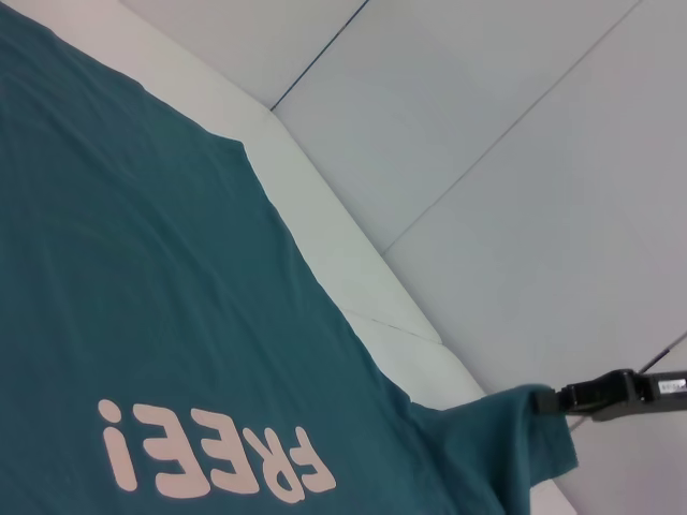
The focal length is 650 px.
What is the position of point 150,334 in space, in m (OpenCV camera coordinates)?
(-0.108, 0.042, 0.383)

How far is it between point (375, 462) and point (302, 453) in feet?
0.284

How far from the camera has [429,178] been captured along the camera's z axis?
3.280ft

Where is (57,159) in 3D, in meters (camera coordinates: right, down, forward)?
(-0.192, -0.071, 0.455)

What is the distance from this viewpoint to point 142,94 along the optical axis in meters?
0.682

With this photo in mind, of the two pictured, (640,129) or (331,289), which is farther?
(640,129)

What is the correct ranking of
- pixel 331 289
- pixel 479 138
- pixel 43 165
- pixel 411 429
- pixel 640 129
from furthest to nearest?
pixel 479 138, pixel 640 129, pixel 331 289, pixel 411 429, pixel 43 165

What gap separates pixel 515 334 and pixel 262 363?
0.518m

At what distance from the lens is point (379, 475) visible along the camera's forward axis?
0.470 metres

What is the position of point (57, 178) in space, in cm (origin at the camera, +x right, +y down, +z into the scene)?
(-18.4, -5.5, 43.5)

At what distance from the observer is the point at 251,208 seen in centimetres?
68.6

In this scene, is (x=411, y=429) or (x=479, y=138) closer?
(x=411, y=429)

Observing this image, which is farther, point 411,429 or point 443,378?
point 443,378

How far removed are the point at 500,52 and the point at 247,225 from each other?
529mm

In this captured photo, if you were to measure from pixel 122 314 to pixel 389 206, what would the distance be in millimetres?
699

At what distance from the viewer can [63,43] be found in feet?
2.031

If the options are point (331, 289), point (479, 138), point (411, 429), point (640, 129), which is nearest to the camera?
point (411, 429)

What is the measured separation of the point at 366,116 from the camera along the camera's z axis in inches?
42.61

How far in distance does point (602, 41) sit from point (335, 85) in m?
0.436

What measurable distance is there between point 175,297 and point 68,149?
0.144 meters

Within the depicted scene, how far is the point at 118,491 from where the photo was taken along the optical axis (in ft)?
0.916

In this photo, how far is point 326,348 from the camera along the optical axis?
0.565 m

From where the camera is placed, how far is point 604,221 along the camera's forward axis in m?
0.847
